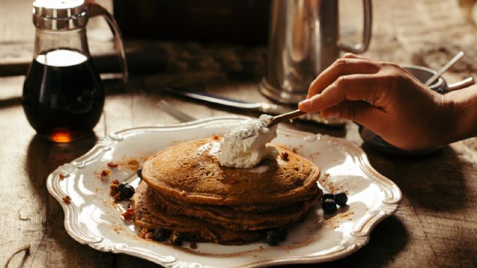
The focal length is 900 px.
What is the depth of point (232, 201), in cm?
69.6
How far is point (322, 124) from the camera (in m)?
0.922
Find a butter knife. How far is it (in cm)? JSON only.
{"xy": [252, 106], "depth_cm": 94.5}
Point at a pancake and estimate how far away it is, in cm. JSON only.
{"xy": [227, 182], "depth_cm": 71.1}
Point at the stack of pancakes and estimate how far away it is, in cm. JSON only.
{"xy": [222, 194], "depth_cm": 70.1}
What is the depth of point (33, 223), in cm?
73.9
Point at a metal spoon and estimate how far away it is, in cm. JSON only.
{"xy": [444, 68], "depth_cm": 87.8}
